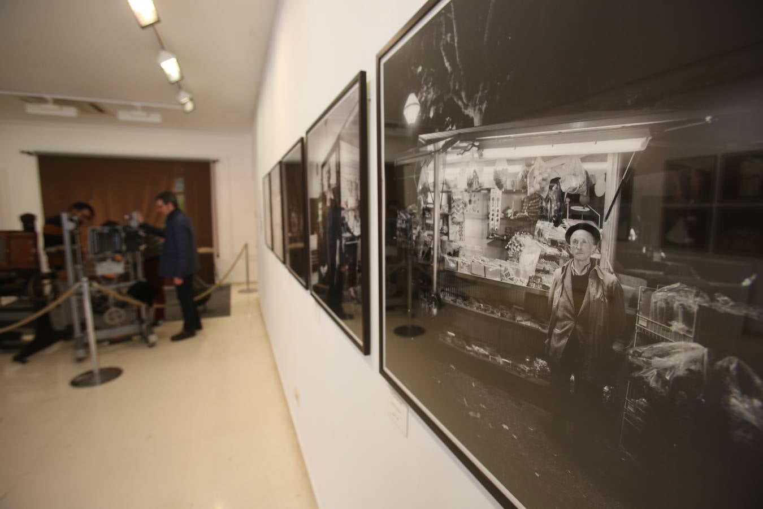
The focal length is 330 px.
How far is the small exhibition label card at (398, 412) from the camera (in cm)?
97.0
